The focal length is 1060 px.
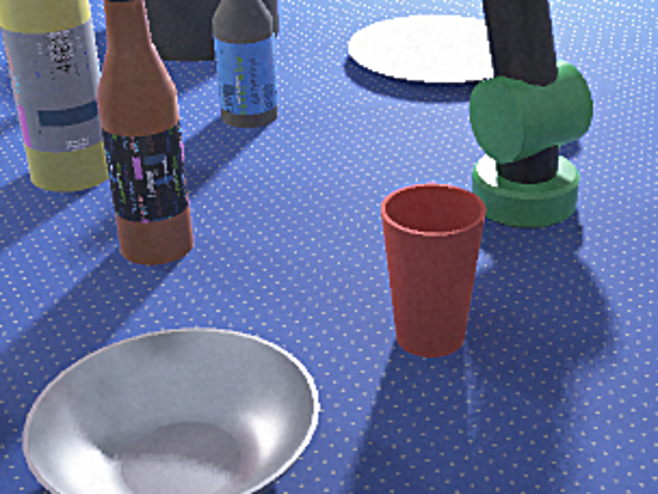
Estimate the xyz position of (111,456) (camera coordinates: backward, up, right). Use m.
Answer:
(-0.679, -0.131, -0.135)

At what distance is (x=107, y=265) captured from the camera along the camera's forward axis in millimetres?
881

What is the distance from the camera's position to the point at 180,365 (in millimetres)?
724

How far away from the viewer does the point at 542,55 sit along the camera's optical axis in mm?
862

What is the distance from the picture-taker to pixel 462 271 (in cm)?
71.9

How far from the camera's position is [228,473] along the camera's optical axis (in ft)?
2.170

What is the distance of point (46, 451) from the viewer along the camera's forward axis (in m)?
0.649

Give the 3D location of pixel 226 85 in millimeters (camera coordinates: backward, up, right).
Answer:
(-1082, 162, -102)

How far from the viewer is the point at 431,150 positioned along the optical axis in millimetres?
1044

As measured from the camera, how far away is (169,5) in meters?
1.224

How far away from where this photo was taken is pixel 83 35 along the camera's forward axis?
93.5 cm

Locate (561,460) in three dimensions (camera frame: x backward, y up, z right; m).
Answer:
(-0.663, -0.136, 0.148)
